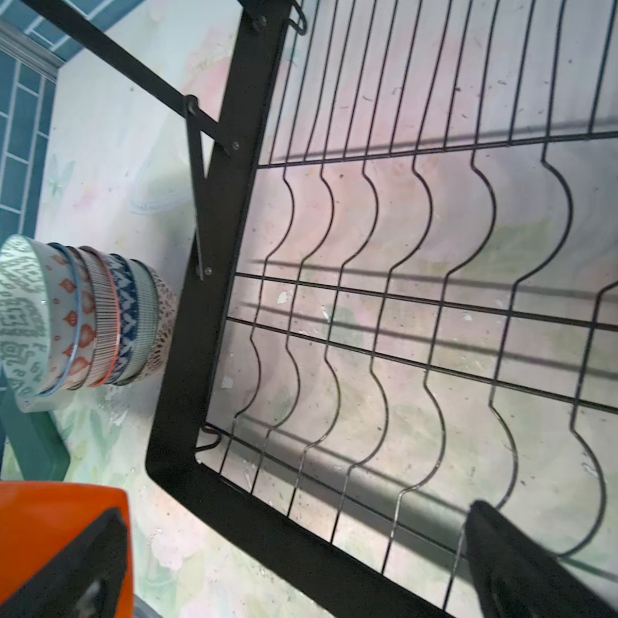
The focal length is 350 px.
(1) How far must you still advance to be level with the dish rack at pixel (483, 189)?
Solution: approximately 0.165 m
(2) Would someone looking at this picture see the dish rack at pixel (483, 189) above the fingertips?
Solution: yes
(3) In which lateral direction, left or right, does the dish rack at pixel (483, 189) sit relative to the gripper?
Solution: right
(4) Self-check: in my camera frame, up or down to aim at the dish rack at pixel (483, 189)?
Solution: up
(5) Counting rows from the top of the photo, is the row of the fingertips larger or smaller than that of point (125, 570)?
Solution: smaller
